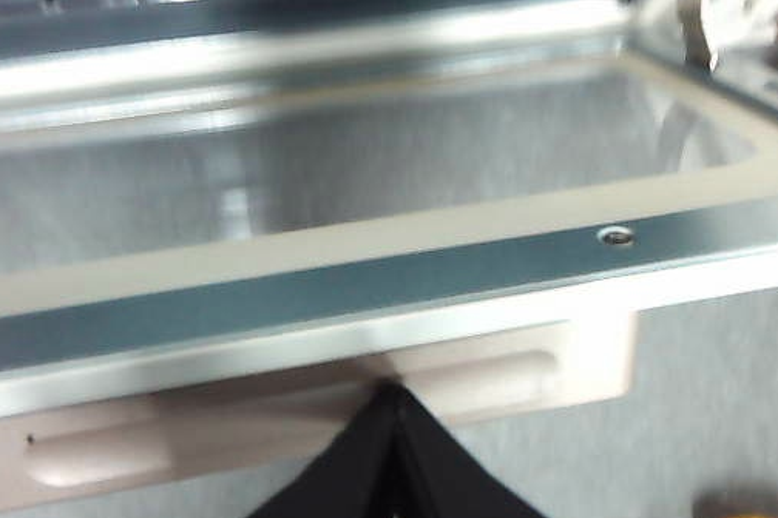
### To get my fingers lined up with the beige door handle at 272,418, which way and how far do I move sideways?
For the beige door handle at 272,418: 2.5 cm left.

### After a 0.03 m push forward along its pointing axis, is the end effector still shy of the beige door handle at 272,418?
No

